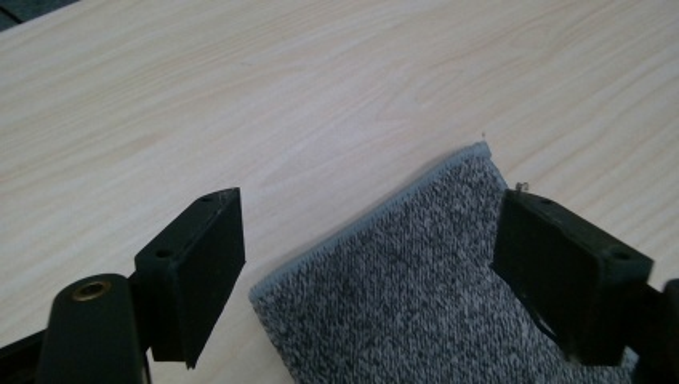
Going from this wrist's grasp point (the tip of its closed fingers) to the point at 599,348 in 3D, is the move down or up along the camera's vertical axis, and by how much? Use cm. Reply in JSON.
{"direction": "down", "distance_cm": 2.4}

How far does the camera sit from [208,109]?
0.20 m

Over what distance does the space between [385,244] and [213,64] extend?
146 mm

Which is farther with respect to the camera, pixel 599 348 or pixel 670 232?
pixel 670 232

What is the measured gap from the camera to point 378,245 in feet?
0.57

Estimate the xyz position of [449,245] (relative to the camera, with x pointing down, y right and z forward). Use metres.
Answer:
(0.027, 0.055, 0.176)

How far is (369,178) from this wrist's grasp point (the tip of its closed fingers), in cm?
7.5

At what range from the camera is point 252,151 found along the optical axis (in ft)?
0.63

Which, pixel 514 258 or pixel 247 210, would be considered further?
pixel 247 210

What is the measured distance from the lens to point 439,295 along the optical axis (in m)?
0.17

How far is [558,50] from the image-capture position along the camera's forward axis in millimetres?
215

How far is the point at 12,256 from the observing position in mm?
171

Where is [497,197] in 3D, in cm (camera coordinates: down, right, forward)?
(0.3, 8.2, 18.1)

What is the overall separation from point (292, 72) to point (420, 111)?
3.11 inches

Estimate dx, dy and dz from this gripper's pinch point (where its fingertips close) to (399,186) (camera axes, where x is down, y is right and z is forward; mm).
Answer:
(-11, 22, 72)

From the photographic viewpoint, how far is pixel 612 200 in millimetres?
185

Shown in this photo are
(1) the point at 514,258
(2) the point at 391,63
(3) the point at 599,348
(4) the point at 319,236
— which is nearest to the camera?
(3) the point at 599,348

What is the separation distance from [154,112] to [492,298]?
207 millimetres

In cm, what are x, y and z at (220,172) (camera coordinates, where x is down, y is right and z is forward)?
(-1.1, -6.4, 18.7)

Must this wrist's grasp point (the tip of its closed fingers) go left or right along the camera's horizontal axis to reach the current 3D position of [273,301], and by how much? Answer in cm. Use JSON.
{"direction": "left", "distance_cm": 4.0}

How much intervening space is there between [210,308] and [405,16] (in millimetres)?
211

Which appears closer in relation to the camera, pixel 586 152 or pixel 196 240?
pixel 196 240

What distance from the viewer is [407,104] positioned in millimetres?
201

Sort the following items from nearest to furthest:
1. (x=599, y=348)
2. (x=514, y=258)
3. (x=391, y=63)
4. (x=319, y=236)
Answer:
(x=599, y=348) < (x=514, y=258) < (x=319, y=236) < (x=391, y=63)

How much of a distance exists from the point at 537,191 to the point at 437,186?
5.5 centimetres

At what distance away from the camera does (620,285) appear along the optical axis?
65mm

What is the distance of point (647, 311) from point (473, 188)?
0.12 m
